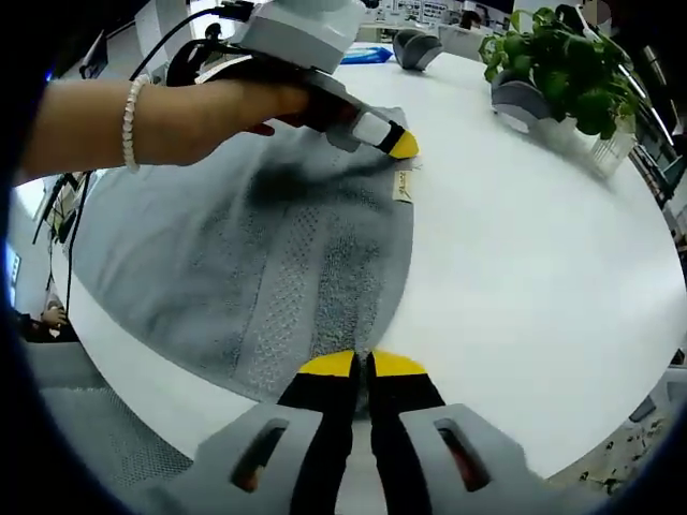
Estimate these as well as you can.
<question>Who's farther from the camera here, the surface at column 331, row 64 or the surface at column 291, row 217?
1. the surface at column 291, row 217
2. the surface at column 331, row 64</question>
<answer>1</answer>
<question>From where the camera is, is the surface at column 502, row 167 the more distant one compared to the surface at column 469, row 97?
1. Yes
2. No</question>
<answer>2</answer>
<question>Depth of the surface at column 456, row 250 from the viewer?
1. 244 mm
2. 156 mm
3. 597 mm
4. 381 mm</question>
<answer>2</answer>
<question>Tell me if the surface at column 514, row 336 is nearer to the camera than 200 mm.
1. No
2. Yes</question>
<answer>2</answer>
